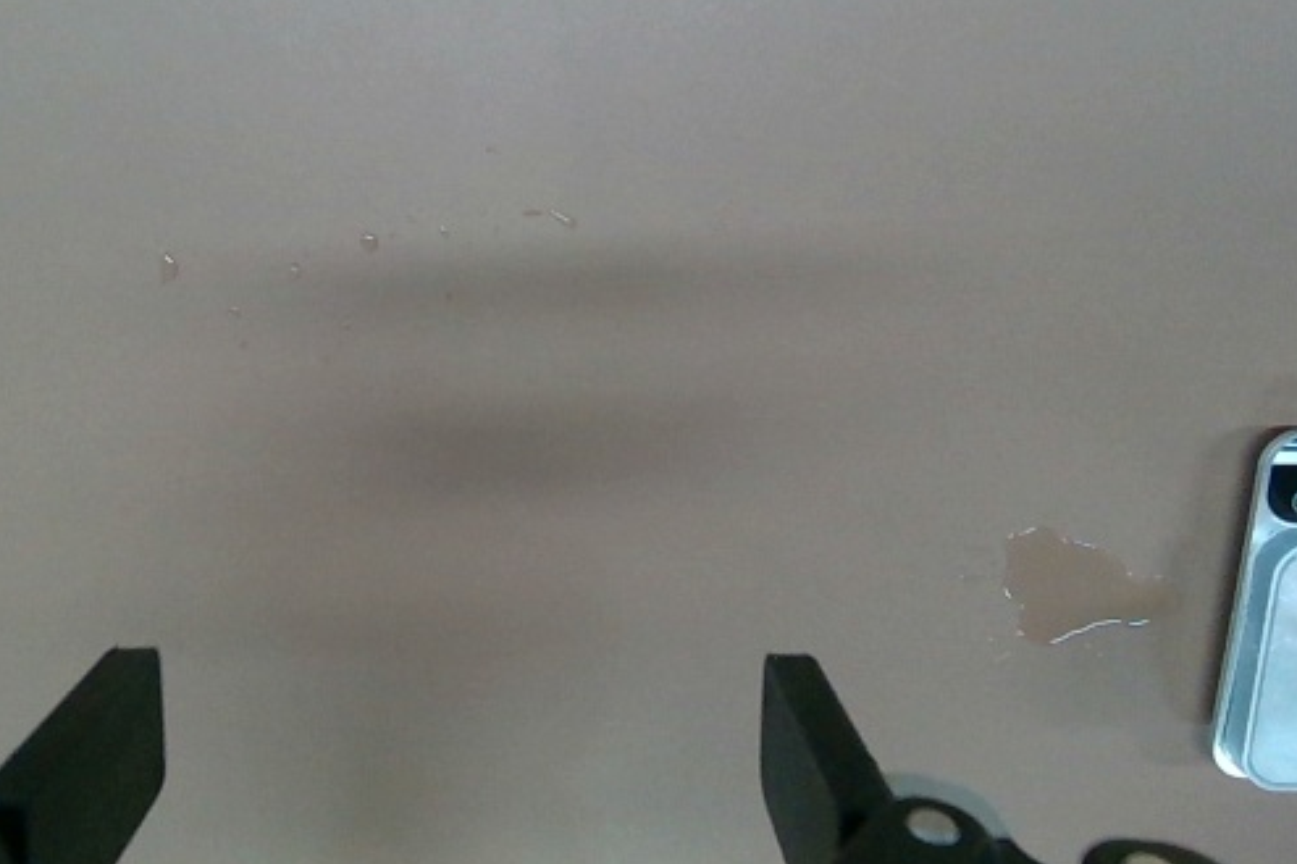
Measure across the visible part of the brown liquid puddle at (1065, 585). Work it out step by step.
Real size ≈ 8.8 cm
Edges: (1006, 585), (1167, 585)
Apparent size = 1167 − 1006 = 161 px
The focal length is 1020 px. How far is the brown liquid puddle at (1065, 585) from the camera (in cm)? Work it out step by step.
Distance = focal length × real size / apparent size = 1020 × 8.8 / 161 = 55.8 cm
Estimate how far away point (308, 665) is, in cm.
57.1
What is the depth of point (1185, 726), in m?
0.574
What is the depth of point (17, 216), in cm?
51.2
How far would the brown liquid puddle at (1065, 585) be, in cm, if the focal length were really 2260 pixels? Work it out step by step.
Distance = focal length × real size / apparent size = 2260 × 8.8 / 161 = 123.5 cm
